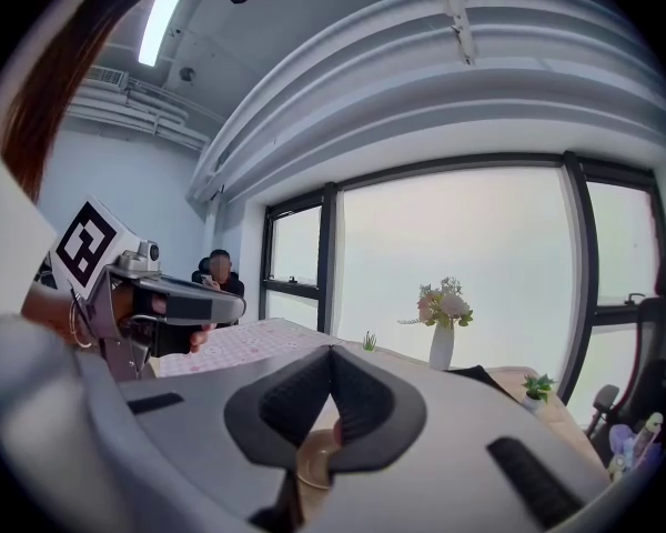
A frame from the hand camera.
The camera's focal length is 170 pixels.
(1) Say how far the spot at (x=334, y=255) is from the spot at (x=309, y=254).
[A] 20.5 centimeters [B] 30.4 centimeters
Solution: [B] 30.4 centimeters
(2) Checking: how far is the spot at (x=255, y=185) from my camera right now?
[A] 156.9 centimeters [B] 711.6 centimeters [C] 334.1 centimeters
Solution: [A] 156.9 centimeters
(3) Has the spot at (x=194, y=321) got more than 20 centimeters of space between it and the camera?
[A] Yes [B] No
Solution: [B] No
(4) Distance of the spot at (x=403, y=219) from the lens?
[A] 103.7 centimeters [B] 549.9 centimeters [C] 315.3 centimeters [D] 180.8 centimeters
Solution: [A] 103.7 centimeters
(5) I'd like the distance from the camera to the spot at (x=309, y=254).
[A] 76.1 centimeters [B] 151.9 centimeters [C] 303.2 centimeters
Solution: [B] 151.9 centimeters
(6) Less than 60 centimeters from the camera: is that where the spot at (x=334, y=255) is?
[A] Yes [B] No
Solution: [B] No
